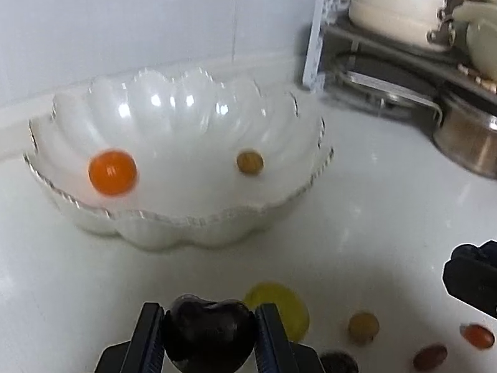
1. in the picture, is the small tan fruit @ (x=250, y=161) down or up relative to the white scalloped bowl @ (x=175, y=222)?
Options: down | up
up
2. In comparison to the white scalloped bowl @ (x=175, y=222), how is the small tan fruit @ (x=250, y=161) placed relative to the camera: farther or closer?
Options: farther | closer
farther
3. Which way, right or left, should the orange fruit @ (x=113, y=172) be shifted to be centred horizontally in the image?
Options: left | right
right
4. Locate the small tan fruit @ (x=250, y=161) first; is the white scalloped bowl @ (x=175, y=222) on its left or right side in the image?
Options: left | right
left
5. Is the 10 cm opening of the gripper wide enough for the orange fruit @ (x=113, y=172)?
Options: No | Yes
Yes
